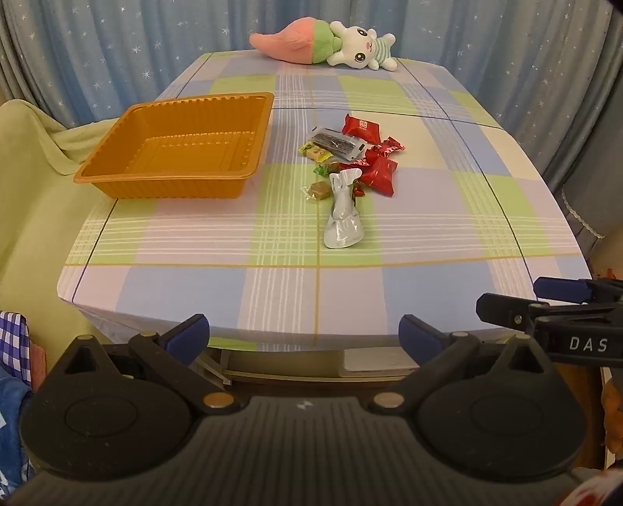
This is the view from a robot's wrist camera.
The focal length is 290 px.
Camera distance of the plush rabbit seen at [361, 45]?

59.6 cm

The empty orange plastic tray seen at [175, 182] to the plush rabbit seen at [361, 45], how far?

59.2 cm

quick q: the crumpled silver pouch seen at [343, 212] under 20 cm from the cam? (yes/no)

No

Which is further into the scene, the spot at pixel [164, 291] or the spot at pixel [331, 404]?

The spot at pixel [164, 291]

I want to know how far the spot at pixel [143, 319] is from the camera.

27.5 cm

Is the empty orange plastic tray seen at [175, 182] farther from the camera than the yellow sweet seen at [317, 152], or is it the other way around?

The yellow sweet

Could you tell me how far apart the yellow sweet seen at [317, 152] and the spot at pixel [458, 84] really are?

59.1 cm

